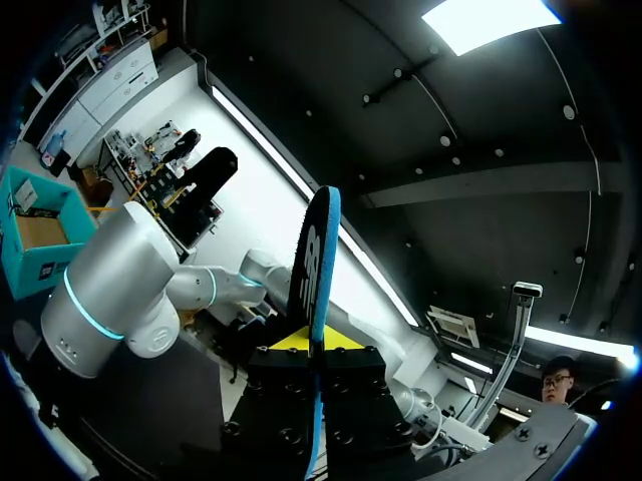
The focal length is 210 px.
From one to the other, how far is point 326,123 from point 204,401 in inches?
135.98

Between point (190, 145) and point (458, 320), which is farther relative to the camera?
point (458, 320)

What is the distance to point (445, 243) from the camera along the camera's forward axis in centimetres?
280.5

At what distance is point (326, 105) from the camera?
8.453ft

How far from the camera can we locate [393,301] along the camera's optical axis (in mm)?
4020

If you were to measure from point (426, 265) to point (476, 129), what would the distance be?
2726 millimetres

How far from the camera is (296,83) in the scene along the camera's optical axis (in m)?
2.56

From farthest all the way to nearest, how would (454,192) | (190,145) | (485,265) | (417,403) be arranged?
1. (485,265)
2. (190,145)
3. (454,192)
4. (417,403)

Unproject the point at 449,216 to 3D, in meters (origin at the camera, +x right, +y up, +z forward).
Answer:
(1.741, 0.386, 2.428)

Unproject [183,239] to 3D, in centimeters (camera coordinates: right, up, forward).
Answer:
(-172.4, 7.4, 229.0)

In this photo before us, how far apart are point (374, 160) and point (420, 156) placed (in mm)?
806

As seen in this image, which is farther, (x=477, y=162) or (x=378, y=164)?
(x=378, y=164)

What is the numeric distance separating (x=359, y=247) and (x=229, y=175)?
2.29 metres

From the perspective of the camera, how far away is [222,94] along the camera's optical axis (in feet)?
7.52

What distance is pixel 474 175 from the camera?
1403 millimetres

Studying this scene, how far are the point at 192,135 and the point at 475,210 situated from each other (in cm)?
354.3

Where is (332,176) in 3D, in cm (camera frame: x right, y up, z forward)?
(20.8, 108.6, 321.3)

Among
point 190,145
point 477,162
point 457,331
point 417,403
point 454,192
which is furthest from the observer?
point 457,331

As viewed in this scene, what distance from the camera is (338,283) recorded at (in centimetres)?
370.7

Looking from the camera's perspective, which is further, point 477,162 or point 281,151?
point 281,151

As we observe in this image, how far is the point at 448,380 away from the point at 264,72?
954.7 centimetres

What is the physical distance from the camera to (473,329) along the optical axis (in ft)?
8.11

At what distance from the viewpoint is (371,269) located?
144.39 inches
